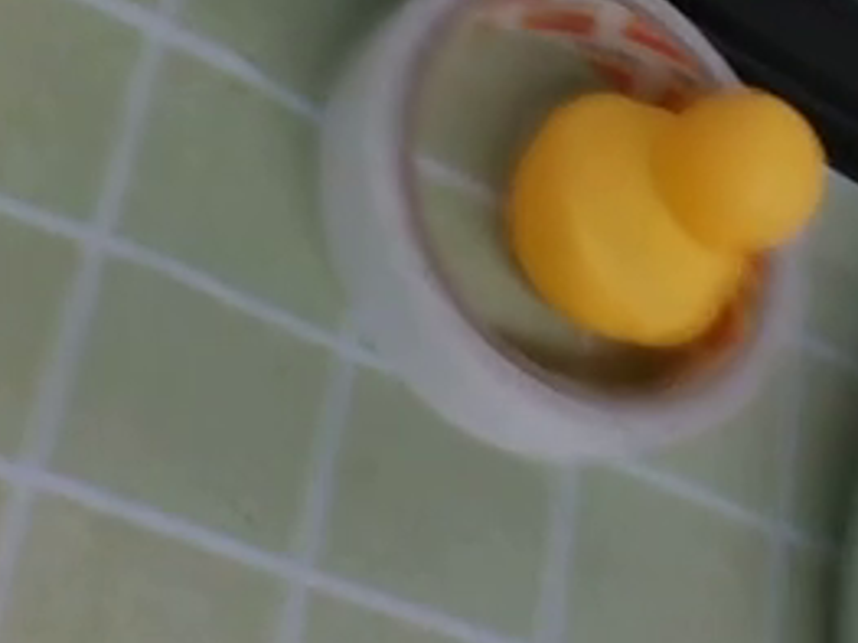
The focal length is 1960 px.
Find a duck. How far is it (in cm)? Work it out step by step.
Pixel: (647, 207)
Endpoints: (550, 306), (753, 89)
Span in pixels = sqrt((753 - 550)^2 + (306 - 89)^2) = 297 px
True span: about 5.4 cm
Distance = focal length * true span / span in pixels = 1960 * 5.4 / 297 = 35.6 cm
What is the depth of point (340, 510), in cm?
33.1
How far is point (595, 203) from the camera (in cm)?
36.1
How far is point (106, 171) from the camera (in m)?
0.33
